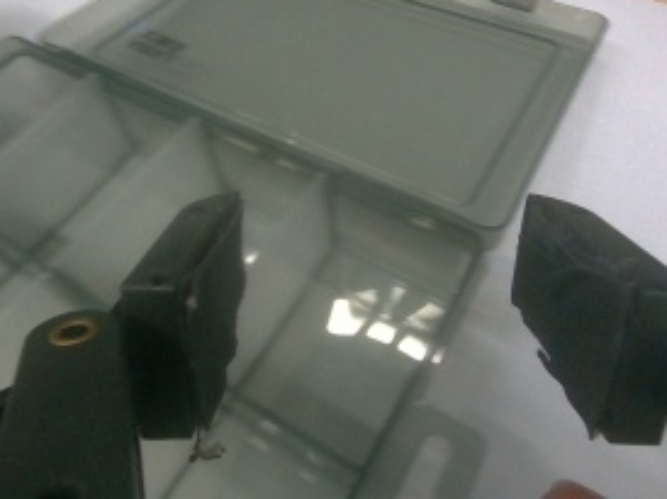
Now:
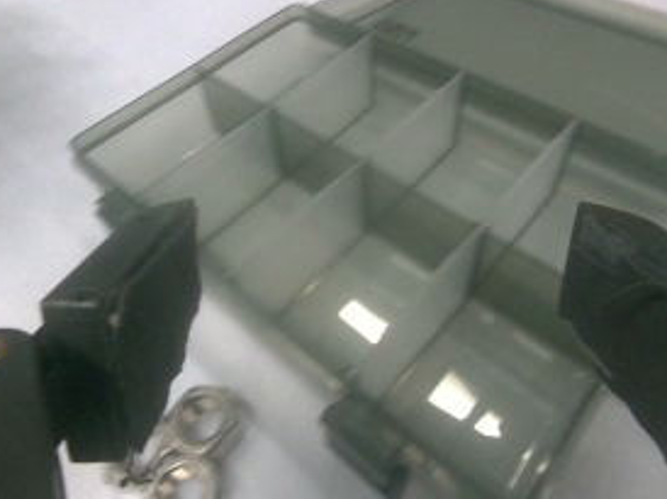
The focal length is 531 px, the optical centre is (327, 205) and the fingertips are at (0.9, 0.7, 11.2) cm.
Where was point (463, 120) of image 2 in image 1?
[221, 165]
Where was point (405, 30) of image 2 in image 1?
[168, 44]
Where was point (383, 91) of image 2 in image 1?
[141, 130]
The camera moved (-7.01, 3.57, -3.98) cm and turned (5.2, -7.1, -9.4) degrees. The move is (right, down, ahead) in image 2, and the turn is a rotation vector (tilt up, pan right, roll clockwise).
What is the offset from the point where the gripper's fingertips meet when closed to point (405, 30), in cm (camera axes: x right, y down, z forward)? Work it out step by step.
Match in image 1: (168, 44)
Lens distortion: small
With the camera's turn undone = (168, 44) rotated by (-5.2, 7.1, 9.4) degrees = (263, 81)
Disparity in x = 263 - 405 = -142 px
Pixels from centre = 263 - 327 = -64 px
Depth = (focal length * move right - pixels from centre * move ahead) / disparity = (531 * (-7.01) - (-64) * (-3.98)) / (-142) = (-3722.31 - 254.72) / (-142) = -3977.03 / (-142) = 28.0 cm
Right of the camera = (x - centre x) * depth / focal length = (405 - 327) * 28.0 / 531 = 4.1 cm
Down from the camera = (y - centre y) * depth / focal length = (30 - 205) * 28.0 / 531 = -9.2 cm
From the fingertips = (right, down, depth) - fingertips = (4.1, -9.2, 28.0) - (0.9, 0.7, 11.2) = (3.2, -9.9, 16.8) cm
Would the fingertips close on that exact spot? no
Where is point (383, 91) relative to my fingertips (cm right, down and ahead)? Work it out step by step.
Match in image 1: (141, 130)
Lens distortion: small
With the camera's turn undone = (141, 130) rotated by (-5.2, 7.1, 9.4) degrees = (224, 157)
Disparity in x = 224 - 383 = -159 px
Pixels from centre = 224 - 327 = -103 px
Depth = (focal length * move right - pixels from centre * move ahead) / disparity = (531 * (-7.01) - (-103) * (-3.98)) / (-159) = (-3722.31 - 409.94) / (-159) = -4132.25 / (-159) = 26.0 cm
Right of the camera = (x - centre x) * depth / focal length = (383 - 327) * 26.0 / 531 = 2.7 cm
Down from the camera = (y - centre y) * depth / focal length = (91 - 205) * 26.0 / 531 = -5.6 cm
From the fingertips = (right, down, depth) - fingertips = (2.7, -5.6, 26.0) - (0.9, 0.7, 11.2) = (1.8, -6.3, 14.8) cm
Would the fingertips close on that exact spot? no
